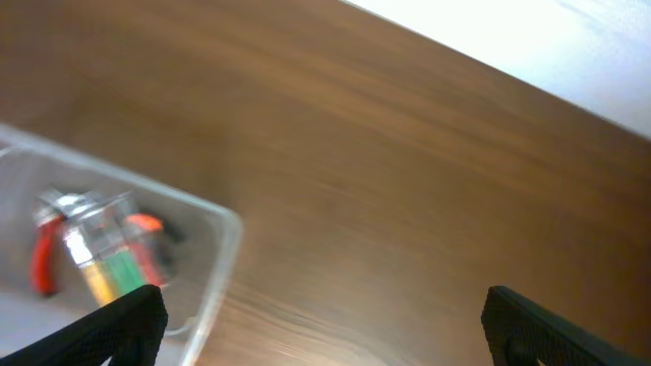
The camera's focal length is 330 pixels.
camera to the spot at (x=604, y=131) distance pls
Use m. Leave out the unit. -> 0.473
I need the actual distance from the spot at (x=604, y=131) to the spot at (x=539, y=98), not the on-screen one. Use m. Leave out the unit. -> 0.112
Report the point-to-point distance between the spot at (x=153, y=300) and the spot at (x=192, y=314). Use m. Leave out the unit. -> 0.334
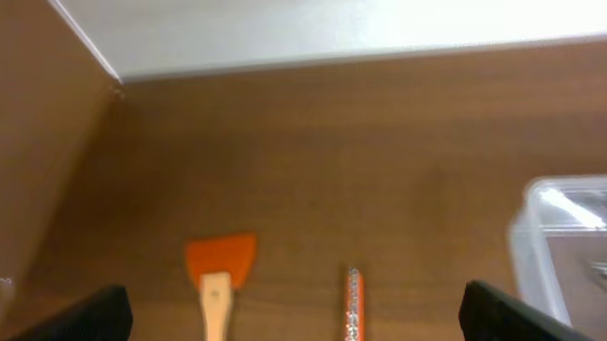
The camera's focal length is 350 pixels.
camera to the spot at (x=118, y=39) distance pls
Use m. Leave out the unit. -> 0.613
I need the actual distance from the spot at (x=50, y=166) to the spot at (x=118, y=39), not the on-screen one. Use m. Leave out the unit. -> 0.248
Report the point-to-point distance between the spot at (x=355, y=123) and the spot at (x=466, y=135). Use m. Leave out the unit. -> 0.155
